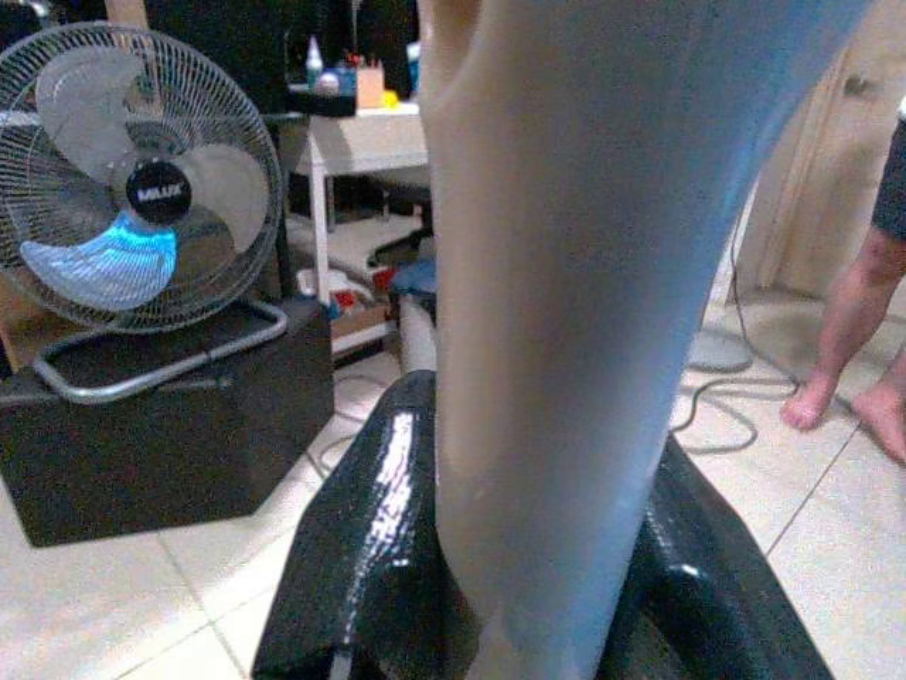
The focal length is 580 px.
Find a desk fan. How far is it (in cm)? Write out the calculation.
Position in the image: (143, 184)
Opposite edges: (134, 28), (145, 387)
Size in the image = sqrt((145 - 134)**2 + (387 - 28)**2) = 359 px
Real size ~ 51.3 cm
Distance from the camera = focal length * real size / size in the image = 580 * 51.3 / 359 = 82.9 cm
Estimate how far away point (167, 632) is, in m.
0.839
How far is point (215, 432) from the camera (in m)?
0.936
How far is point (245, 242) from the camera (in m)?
0.978
